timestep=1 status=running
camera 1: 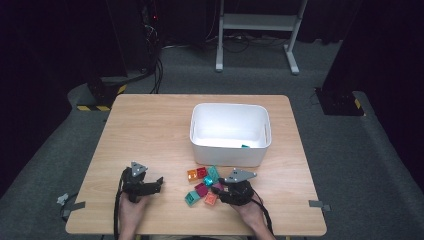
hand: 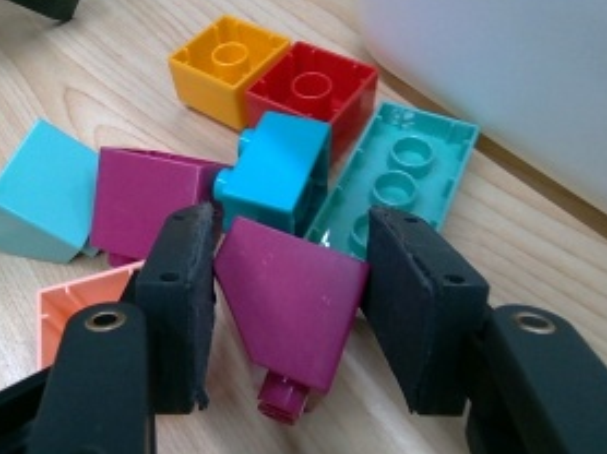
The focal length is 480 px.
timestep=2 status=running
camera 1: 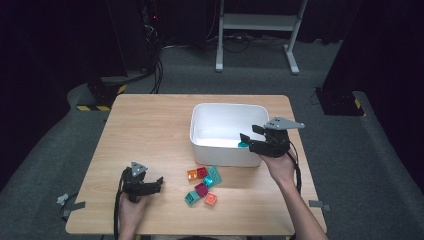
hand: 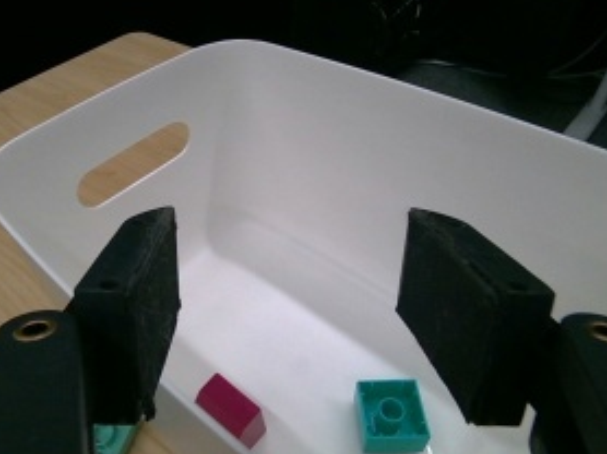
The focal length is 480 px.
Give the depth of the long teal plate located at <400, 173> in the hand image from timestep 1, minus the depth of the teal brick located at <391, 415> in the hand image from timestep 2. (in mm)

-112 millimetres

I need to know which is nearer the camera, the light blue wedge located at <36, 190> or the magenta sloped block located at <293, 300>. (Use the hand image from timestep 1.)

the magenta sloped block

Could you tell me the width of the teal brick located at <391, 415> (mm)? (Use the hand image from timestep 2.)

34 millimetres

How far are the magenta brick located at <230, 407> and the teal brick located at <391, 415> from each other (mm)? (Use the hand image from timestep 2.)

87 millimetres

